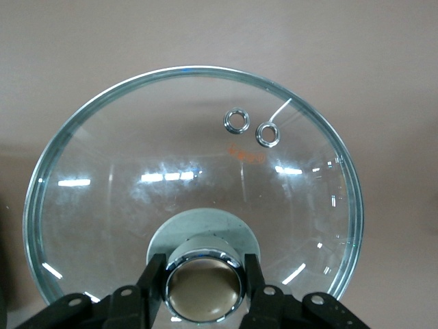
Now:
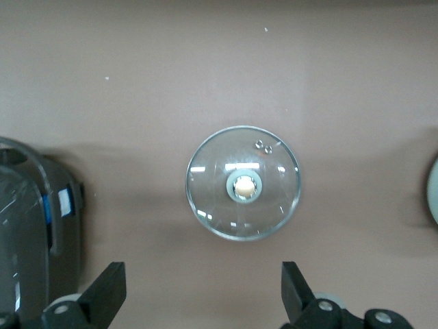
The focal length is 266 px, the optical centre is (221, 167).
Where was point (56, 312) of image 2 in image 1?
on the gripper
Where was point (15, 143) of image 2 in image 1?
out of view
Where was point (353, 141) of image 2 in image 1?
[357, 118]
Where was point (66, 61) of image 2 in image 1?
out of view
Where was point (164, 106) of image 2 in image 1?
[72, 82]
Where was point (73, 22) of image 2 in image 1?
out of view
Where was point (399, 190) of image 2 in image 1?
[423, 187]
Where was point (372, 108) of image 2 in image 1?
[390, 64]
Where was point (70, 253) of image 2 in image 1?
out of view
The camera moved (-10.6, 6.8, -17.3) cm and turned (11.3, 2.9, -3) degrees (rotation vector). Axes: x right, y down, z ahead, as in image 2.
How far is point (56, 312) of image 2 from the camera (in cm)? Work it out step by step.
Same point in image 1: it moves with the camera, so can't triangulate
Depth ≈ 10.1 cm
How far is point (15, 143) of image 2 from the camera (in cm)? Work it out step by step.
Same point in image 1: out of view, so can't triangulate
Depth ≈ 42.3 cm
